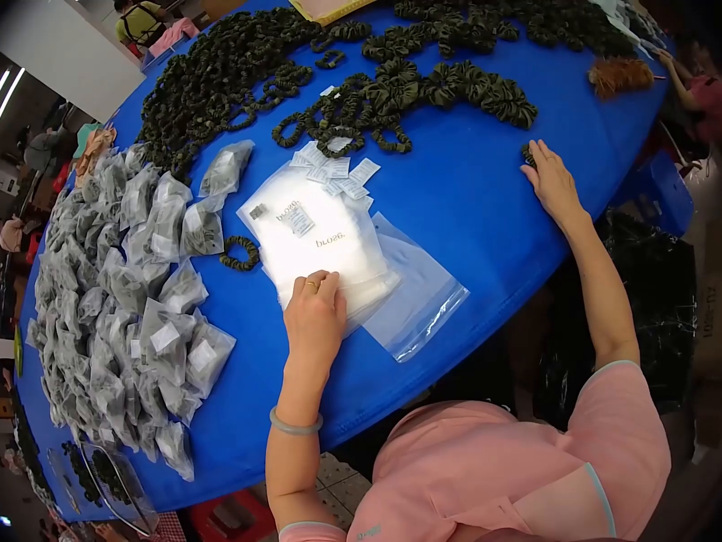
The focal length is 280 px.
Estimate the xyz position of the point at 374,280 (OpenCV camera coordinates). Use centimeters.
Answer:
(1.9, 1.3, 38.2)

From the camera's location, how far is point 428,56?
0.47 metres

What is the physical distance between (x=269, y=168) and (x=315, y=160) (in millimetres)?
93

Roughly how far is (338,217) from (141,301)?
396 millimetres

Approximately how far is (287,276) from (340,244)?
3.69 inches

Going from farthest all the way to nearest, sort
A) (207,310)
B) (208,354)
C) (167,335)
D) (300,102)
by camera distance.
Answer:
(300,102), (207,310), (208,354), (167,335)

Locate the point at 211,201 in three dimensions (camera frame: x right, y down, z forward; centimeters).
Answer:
(-26.7, -12.6, 43.7)

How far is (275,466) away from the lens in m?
0.29

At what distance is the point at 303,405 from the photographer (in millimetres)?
302

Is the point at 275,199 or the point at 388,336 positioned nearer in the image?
the point at 388,336

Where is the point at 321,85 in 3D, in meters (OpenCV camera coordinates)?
(-0.081, -0.401, 0.496)

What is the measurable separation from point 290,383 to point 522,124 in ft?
1.86

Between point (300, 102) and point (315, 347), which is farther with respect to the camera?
point (300, 102)

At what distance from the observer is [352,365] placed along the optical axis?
1.231 feet

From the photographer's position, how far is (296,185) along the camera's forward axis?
44.2cm

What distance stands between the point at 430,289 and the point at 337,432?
251mm

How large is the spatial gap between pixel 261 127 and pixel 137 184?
314 millimetres

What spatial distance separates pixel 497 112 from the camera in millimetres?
409

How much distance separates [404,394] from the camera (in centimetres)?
36.1

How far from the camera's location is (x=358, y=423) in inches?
14.19

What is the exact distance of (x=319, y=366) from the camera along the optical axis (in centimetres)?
30.9

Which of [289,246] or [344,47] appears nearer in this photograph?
[289,246]

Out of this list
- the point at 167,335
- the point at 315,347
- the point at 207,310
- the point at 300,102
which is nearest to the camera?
the point at 315,347
